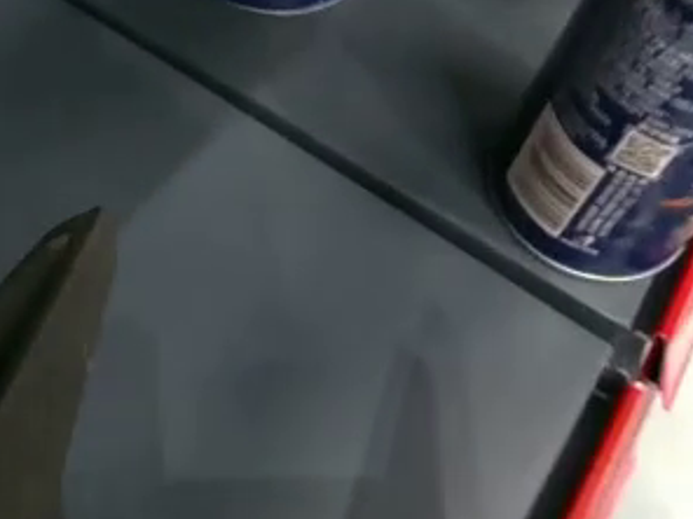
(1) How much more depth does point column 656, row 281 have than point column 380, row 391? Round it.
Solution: 0.03 m.
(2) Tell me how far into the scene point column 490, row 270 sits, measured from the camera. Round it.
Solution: 0.22 m.
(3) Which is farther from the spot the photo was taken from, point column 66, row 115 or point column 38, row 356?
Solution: Point column 66, row 115.
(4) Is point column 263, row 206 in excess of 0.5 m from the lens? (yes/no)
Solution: No.
